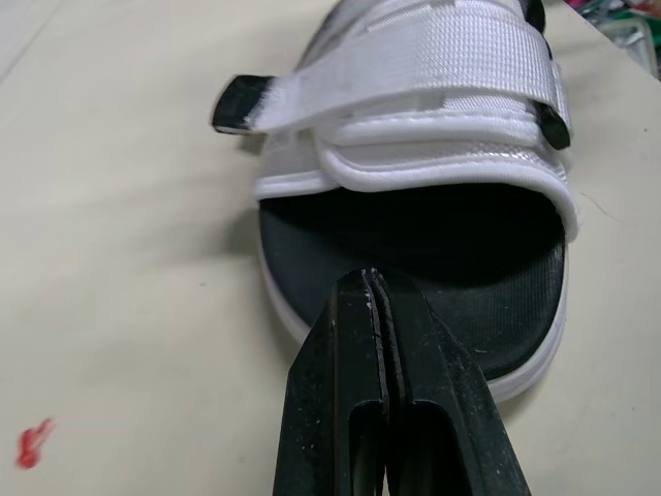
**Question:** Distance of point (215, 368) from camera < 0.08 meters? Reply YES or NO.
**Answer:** NO

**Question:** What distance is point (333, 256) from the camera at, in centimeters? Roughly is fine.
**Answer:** 12 centimeters

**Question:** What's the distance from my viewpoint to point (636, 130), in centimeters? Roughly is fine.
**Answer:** 15 centimeters

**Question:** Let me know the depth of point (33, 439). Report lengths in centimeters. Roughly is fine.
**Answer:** 11 centimeters

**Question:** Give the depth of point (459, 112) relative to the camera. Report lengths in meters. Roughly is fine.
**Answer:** 0.09 meters

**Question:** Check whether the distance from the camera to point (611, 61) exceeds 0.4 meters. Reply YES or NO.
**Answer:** NO

